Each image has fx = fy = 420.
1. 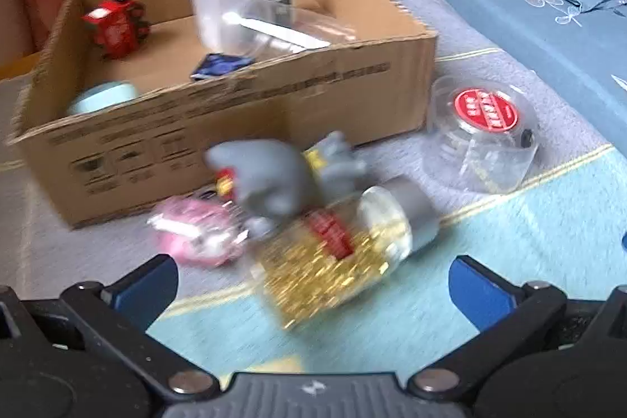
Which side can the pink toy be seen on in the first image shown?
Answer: left
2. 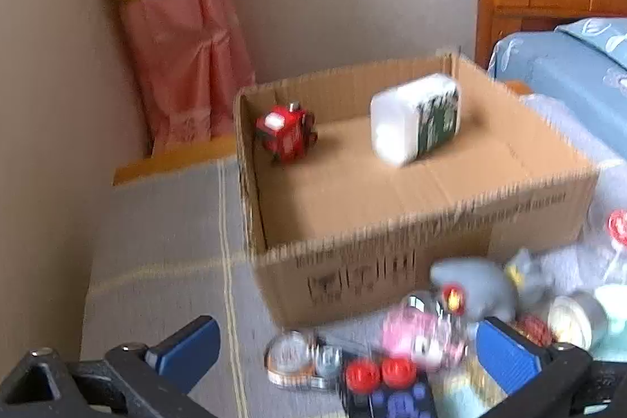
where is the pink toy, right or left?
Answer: right
